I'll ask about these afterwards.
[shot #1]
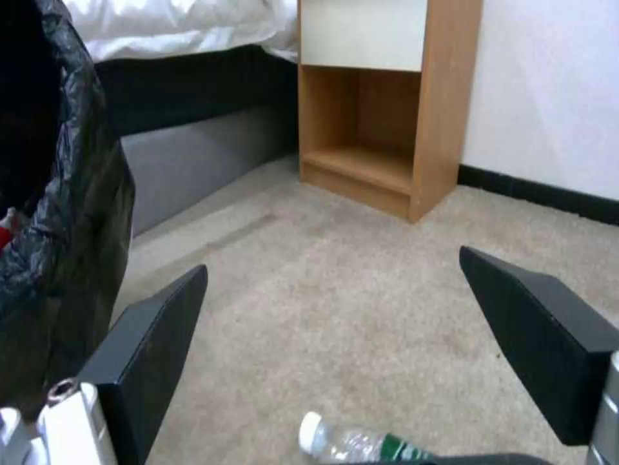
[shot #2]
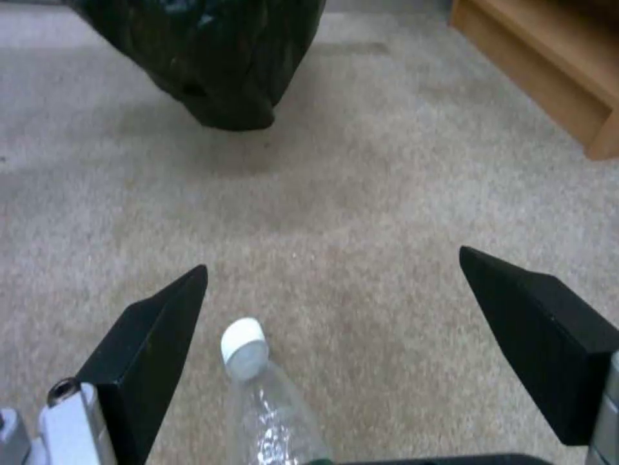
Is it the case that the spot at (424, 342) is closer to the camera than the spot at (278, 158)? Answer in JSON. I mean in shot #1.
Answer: {"result": true}
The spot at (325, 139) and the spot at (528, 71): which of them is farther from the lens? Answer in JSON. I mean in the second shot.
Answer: {"result": "spot at (528, 71)"}
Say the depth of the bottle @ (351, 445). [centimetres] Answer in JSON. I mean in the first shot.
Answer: {"result_cm": 33}
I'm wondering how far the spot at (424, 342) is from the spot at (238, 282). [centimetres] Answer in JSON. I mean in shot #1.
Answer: {"result_cm": 35}
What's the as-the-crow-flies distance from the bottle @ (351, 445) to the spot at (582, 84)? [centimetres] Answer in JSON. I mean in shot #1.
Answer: {"result_cm": 87}
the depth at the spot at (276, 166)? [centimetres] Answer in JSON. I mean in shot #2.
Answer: {"result_cm": 39}
